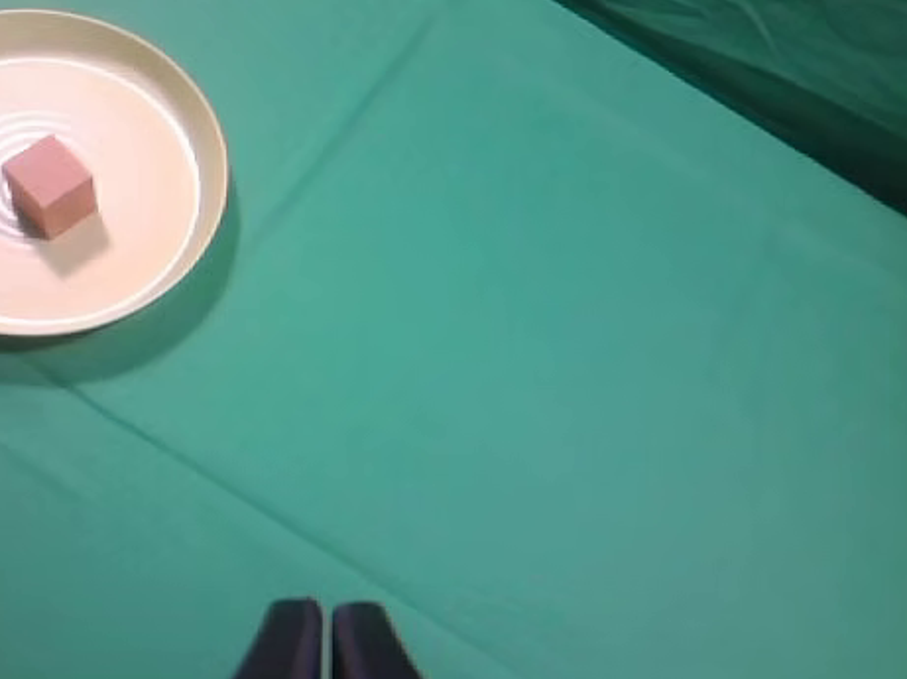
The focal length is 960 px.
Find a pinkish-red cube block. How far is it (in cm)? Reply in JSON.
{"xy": [50, 182], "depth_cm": 45.9}
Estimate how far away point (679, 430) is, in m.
0.484
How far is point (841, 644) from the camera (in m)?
0.448
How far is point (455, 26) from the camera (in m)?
0.569
